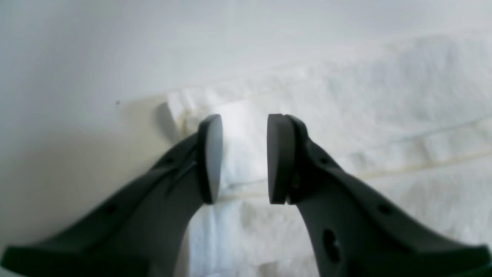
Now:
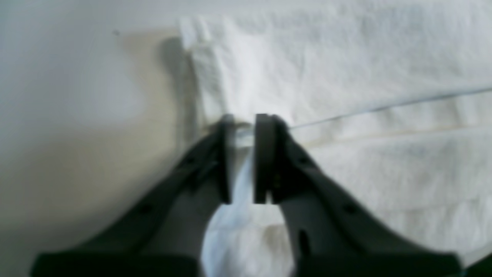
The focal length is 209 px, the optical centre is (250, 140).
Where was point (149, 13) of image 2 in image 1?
[143, 82]
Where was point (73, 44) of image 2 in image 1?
[82, 115]
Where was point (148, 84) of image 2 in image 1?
[148, 146]
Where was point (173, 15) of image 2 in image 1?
[165, 83]
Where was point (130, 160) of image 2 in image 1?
hidden
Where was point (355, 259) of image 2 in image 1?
on the gripper
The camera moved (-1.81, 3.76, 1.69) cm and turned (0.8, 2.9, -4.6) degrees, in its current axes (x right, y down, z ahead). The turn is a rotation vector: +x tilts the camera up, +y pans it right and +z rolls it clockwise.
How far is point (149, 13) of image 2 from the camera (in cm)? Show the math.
Same point in image 1: (143, 82)
Lens distortion: small
With the camera's turn undone = (143, 82) rotated by (-0.8, -2.9, 4.6) degrees = (135, 75)
Parallax in y = 75 - 13 = 62 px
Pixels from centre = 75 - 140 = -65 px
Depth = (focal length * move down - pixels from centre * move ahead) / parallax = (209 * 3.76 - (-65) * 1.69) / 62 = (785.84 - (-109.85)) / 62 = 895.69 / 62 = 14.4 cm
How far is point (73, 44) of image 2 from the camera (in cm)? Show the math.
Same point in image 1: (82, 115)
Lens distortion: small
With the camera's turn undone = (82, 115) rotated by (-0.8, -2.9, 4.6) degrees = (67, 103)
Parallax in y = 103 - 44 = 59 px
Pixels from centre = 103 - 140 = -37 px
Depth = (focal length * move down - pixels from centre * move ahead) / parallax = (209 * 3.76 - (-37) * 1.69) / 59 = (785.84 - (-62.53)) / 59 = 848.37 / 59 = 14.4 cm
